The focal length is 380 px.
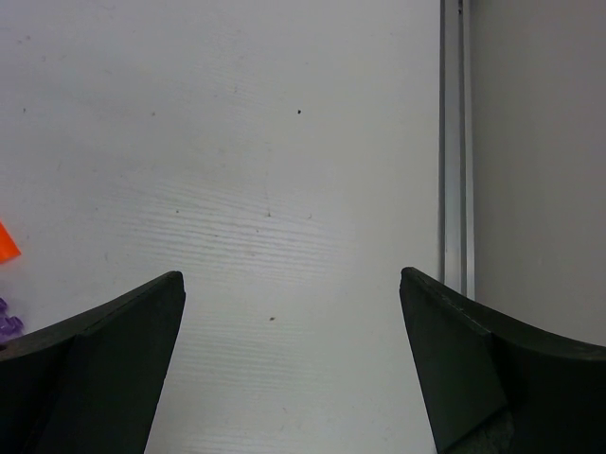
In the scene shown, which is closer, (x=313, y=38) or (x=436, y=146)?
(x=313, y=38)

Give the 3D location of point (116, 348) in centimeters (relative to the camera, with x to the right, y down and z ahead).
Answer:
(-4.8, 3.1, 9.6)

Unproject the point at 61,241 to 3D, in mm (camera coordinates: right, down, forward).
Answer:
(-171, 8, 260)

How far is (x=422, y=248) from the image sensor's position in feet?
1.221

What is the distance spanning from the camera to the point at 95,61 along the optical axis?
292 mm

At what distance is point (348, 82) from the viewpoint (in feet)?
1.245

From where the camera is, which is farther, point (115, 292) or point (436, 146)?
point (436, 146)

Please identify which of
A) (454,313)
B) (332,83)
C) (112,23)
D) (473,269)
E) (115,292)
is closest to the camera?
(454,313)

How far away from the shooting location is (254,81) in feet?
1.115

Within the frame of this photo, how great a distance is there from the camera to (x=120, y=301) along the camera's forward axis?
108 millimetres

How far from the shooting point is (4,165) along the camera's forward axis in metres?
0.256

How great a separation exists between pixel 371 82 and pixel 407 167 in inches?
3.82

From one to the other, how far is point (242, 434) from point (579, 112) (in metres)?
0.410

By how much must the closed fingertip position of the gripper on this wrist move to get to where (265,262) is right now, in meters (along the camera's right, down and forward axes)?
(-0.027, 0.008, 0.162)

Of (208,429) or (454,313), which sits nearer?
(454,313)

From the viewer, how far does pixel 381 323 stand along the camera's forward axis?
1.111ft

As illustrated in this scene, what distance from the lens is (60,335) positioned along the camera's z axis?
84 mm

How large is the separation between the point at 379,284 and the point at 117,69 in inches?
11.29

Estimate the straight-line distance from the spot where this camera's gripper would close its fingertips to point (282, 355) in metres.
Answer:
0.172

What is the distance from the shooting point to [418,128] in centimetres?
40.1

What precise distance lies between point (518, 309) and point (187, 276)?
317 millimetres

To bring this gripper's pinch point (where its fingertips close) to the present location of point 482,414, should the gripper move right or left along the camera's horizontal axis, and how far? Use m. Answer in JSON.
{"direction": "right", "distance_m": 0.044}

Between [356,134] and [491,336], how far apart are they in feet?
1.025

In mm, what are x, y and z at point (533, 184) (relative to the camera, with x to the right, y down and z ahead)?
(234, -46, 380)

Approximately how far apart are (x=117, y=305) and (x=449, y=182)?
14.80 inches

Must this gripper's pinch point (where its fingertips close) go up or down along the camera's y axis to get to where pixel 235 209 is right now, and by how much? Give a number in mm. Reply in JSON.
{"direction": "up", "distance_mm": 36}

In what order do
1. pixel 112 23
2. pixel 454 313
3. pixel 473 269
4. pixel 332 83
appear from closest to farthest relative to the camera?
pixel 454 313
pixel 112 23
pixel 332 83
pixel 473 269
